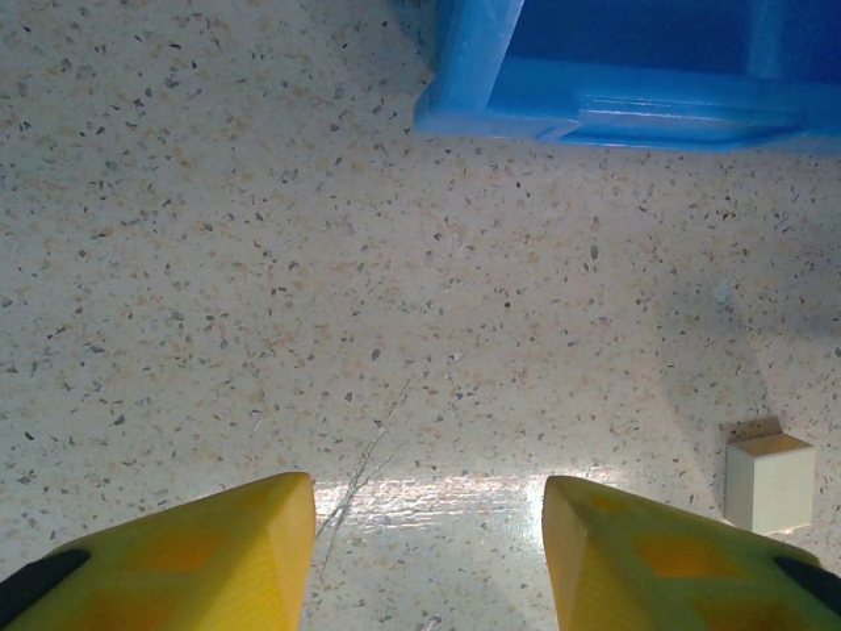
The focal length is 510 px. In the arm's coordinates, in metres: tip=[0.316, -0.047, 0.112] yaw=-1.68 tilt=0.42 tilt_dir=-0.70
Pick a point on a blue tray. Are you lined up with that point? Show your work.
Blue tray: at (547, 92)
Spot straight below the gripper: (364, 372)
Gap right in the image ≈ 0.043 m
Gap up in the image ≈ 0.086 m
Image right, in the arm's axes = (cos(yaw), sin(yaw)) = (cos(-1.68), sin(-1.68)) = (-0.109, -0.994)
Image up, in the arm's axes = (-sin(yaw), cos(yaw)) = (0.994, -0.109)
Move = gap right · image right + gap up · image up = 0.043 · (-0.109, -0.994) + 0.086 · (0.994, -0.109) = (0.081, -0.052) m
Target = tip + move = (0.316, -0.047) + (0.081, -0.052) = (0.397, -0.099) m
Distance to move = √(0.081² + (-0.052)²) = 0.096 m
Lined up (within 0.02 m)? 0.096 ≥ 0.02, so no
